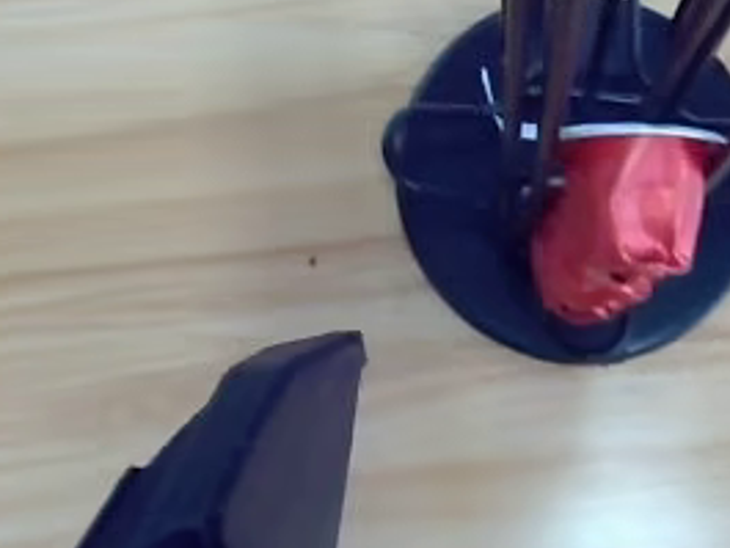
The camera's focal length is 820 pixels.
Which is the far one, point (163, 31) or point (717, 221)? Point (163, 31).
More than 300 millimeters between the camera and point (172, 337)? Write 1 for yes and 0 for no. 0
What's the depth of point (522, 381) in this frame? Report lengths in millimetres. 242 millimeters.
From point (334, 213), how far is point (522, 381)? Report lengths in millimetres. 75 millimeters.
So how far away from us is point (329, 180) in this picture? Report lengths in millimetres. 260 millimeters.
